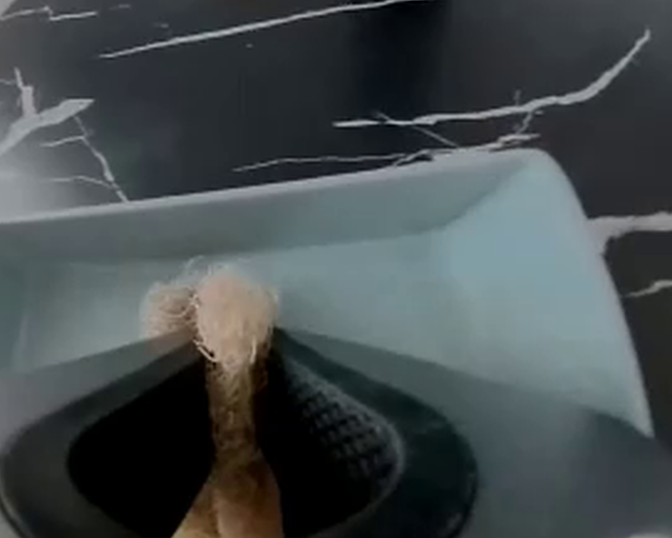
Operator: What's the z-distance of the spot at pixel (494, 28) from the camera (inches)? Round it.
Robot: About 7 inches from the camera.
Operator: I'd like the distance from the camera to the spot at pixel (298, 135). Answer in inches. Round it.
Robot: Looks like 6 inches.
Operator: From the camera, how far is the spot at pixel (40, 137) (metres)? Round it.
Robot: It's roughly 0.15 metres from the lens.
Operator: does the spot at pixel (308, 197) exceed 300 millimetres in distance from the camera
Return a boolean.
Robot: false
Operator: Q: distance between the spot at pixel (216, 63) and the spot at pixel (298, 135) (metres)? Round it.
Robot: About 0.07 metres, straight-line.
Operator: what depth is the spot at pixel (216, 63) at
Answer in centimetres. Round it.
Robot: It's roughly 17 centimetres from the lens.
